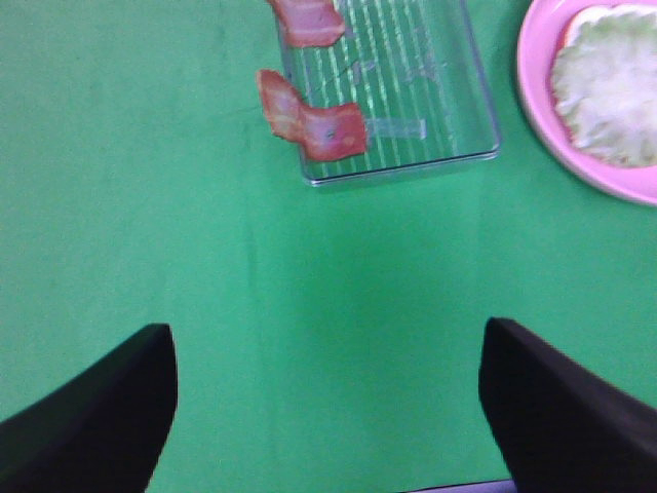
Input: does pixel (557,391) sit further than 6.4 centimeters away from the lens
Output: yes
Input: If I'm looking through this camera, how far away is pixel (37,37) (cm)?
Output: 40.6 centimeters, roughly.
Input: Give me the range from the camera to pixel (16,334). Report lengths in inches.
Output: The depth is 14.3 inches.
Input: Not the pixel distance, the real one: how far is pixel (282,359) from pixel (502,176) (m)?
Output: Roughly 0.209 meters.
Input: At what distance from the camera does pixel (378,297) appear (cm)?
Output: The camera is 36.2 centimeters from pixel (378,297).
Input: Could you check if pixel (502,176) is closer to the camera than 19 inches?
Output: yes
